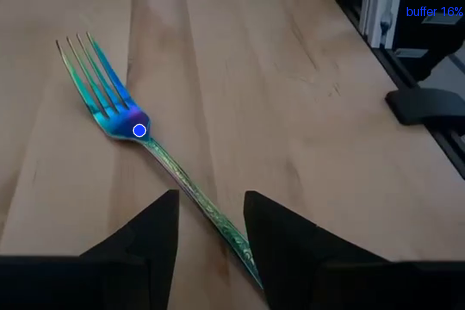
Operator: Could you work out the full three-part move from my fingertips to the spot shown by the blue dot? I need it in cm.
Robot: left 3.6; up 2.1; forward 3.8
